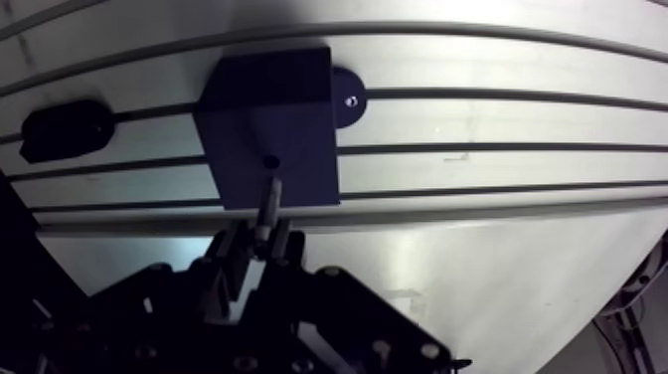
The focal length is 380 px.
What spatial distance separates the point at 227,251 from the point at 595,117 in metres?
0.31

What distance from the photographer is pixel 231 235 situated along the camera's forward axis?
154 millimetres

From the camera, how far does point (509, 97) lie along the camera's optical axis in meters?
0.26

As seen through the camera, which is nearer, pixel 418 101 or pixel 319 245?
pixel 418 101

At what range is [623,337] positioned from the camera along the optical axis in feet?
5.16

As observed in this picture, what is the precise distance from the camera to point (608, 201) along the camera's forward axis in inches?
13.31

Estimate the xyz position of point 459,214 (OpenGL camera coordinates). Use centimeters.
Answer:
(12.2, -1.6, -34.4)

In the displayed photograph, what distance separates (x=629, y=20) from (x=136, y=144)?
408 millimetres

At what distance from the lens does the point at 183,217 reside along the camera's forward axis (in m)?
0.35

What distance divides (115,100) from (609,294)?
0.68 meters

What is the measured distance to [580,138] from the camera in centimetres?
28.1

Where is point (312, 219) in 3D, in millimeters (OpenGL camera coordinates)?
(-16, -20, -351)

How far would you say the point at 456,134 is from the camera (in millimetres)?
283

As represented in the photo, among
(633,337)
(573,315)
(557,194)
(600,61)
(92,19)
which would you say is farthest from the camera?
(633,337)

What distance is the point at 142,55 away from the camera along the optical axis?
23.6 cm

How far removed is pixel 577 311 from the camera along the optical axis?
49.3 centimetres

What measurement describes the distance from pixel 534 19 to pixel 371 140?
0.503 feet

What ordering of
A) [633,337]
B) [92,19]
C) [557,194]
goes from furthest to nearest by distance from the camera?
[633,337]
[557,194]
[92,19]

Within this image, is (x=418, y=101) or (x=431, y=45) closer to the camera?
(x=431, y=45)

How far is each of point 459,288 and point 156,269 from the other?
1.237 ft

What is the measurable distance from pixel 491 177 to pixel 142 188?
1.033 feet

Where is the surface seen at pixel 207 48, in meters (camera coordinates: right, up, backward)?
(-0.082, 0.100, -0.233)

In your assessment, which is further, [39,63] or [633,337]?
[633,337]
